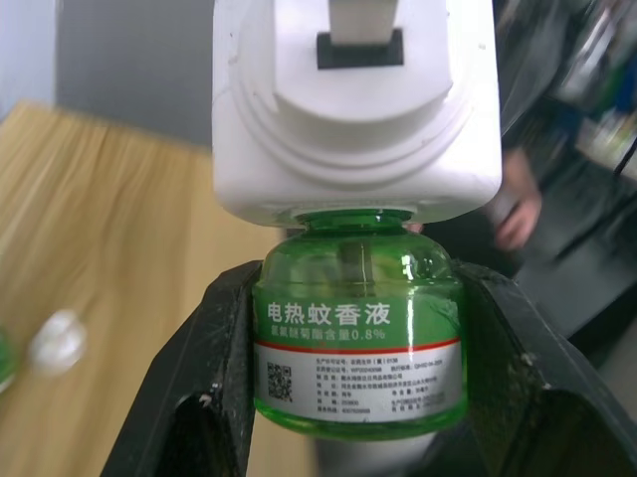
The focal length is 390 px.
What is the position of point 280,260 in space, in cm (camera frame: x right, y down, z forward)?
(-0.7, 0.5, 7.9)

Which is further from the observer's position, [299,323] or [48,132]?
[48,132]

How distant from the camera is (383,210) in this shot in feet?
0.247

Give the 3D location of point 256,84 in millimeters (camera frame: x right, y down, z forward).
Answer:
(-10, -25, 66)

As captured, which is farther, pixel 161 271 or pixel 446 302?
pixel 161 271

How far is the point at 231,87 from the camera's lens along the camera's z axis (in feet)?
0.236

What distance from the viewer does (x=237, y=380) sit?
0.066 m

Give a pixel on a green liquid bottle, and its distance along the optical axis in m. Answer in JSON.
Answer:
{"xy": [358, 348], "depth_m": 0.067}

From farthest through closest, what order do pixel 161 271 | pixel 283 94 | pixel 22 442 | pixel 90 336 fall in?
1. pixel 161 271
2. pixel 90 336
3. pixel 22 442
4. pixel 283 94

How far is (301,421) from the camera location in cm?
6.9

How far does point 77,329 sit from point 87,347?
0.64 inches

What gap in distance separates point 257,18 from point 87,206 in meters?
0.367

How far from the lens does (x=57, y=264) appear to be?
316 millimetres

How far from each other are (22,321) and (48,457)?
3.78 inches

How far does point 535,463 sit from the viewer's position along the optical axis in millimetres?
61

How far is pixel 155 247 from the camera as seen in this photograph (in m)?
0.372

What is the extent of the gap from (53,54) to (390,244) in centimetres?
67.7

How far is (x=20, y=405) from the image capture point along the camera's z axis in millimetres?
241
